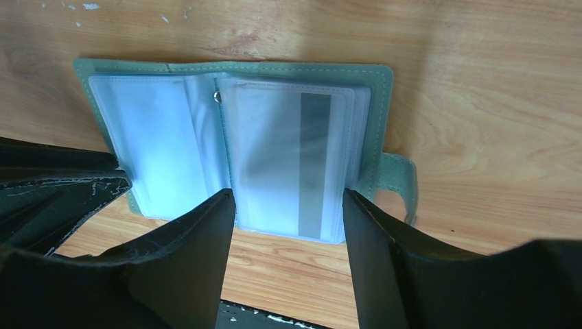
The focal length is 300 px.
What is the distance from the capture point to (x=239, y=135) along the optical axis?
14.5cm

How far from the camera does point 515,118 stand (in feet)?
0.404

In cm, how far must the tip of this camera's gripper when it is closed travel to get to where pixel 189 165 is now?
5.4

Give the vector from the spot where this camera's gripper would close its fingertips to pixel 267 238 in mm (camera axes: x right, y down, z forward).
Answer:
(-8, 32, 45)

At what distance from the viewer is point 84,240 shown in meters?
0.244

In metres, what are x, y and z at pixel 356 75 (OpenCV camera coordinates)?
(0.030, -0.038, 0.127)

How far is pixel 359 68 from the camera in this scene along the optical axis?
0.125 metres

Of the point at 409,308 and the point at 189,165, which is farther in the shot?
the point at 189,165

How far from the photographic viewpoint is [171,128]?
6.06 inches

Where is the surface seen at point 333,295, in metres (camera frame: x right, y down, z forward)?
(0.033, 0.094, 0.209)

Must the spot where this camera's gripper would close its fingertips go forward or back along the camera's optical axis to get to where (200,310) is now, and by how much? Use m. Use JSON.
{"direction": "back", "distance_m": 0.055}

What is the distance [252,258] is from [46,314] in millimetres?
174

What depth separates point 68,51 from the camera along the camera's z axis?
153 millimetres

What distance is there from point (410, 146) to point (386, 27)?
2.18 inches

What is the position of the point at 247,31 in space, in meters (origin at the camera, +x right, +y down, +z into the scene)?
(-0.018, -0.058, 0.129)

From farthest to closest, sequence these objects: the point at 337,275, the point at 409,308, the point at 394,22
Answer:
the point at 337,275, the point at 394,22, the point at 409,308

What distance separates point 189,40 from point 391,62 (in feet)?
0.300

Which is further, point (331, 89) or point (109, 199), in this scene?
point (109, 199)

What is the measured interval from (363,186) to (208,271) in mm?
86

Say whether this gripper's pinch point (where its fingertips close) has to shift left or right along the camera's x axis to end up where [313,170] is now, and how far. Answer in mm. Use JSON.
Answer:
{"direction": "right", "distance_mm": 19}

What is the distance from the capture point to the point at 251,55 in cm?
13.4

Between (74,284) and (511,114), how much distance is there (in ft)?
0.505

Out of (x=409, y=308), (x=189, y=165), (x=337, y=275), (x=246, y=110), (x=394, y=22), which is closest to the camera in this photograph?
(x=409, y=308)

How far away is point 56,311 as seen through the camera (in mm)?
42

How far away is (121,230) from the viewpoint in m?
0.225

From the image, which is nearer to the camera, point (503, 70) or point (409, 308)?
point (409, 308)

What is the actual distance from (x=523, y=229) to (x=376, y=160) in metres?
0.086
